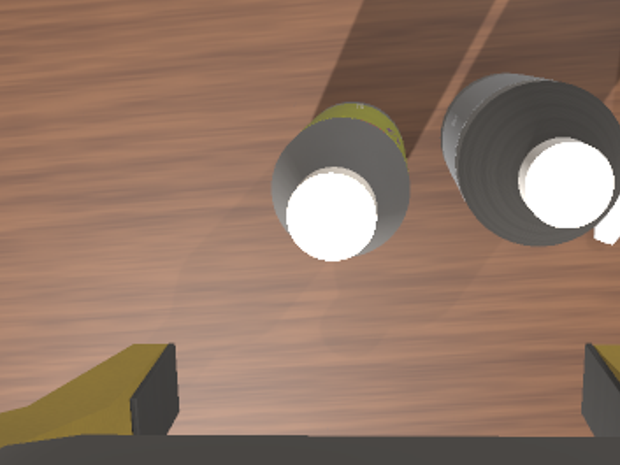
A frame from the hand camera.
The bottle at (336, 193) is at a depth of twenty-four centimetres.
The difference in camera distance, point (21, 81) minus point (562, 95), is thirteen centimetres.
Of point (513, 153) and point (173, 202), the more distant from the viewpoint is point (173, 202).
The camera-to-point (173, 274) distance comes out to forty-two centimetres.
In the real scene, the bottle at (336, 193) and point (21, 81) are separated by twenty-four centimetres, point to point.
